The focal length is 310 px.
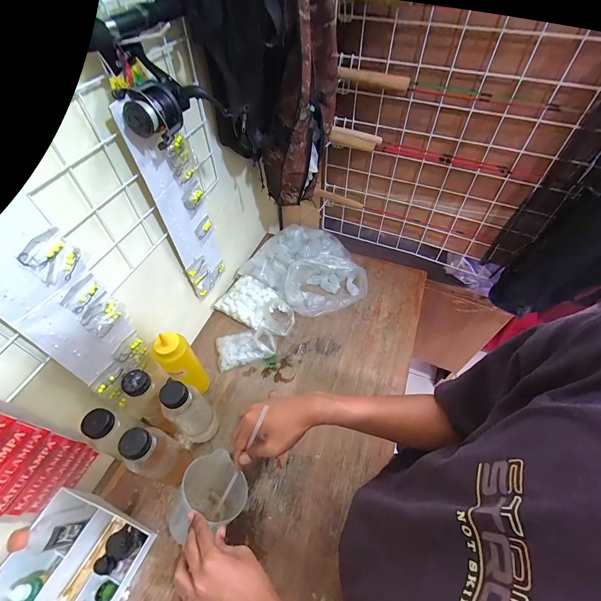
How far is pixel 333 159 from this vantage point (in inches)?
30.64

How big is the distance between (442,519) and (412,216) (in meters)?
0.703

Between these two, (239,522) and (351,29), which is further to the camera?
(351,29)

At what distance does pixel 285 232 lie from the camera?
0.871 m

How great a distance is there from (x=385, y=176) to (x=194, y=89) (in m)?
0.506

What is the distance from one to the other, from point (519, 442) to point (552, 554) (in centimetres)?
7.1

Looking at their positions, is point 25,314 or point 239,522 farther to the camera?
point 239,522

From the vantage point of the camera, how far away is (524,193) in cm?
64.2

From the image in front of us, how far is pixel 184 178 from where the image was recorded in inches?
20.14

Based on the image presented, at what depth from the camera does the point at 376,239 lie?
3.016 ft

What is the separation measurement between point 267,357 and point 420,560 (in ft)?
1.626

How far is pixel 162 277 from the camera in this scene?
61.0 cm

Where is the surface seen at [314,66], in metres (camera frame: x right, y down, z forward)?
(0.024, -0.413, 0.546)

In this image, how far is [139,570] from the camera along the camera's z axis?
0.492 metres

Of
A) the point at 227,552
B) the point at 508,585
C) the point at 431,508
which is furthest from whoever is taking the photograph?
the point at 227,552

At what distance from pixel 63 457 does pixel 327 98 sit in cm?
74.1

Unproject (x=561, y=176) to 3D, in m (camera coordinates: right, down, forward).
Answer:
(0.494, -0.235, 0.585)

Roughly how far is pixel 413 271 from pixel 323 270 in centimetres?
25.9

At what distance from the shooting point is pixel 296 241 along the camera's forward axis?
878 mm

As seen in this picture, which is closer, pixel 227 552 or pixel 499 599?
pixel 499 599

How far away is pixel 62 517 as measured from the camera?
0.465m

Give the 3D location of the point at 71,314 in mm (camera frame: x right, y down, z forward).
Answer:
(-288, 17, 389)

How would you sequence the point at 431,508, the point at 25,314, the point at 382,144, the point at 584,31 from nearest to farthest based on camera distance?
the point at 431,508 < the point at 25,314 < the point at 584,31 < the point at 382,144
